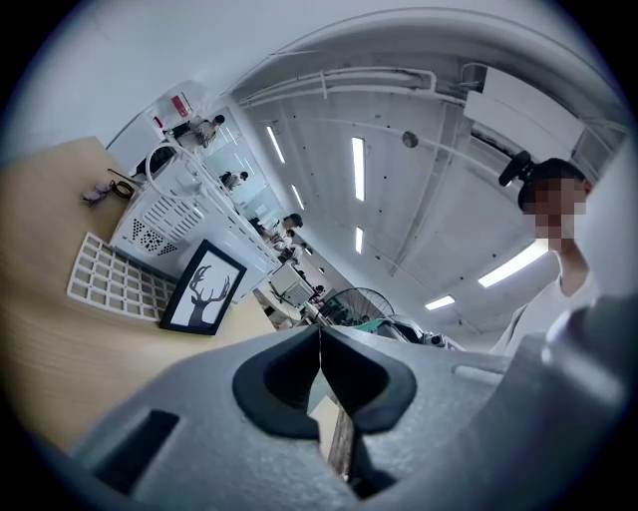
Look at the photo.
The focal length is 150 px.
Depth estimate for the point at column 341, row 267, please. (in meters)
Maybe 5.494 meters.
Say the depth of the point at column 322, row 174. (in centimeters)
Looks like 473.5 centimeters.
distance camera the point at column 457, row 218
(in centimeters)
I'd say 204.1 centimeters.
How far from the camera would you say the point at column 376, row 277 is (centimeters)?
Roughly 522.9 centimeters.
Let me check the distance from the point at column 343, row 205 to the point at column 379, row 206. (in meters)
~1.592 meters
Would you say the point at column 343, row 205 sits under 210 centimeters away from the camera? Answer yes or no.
no
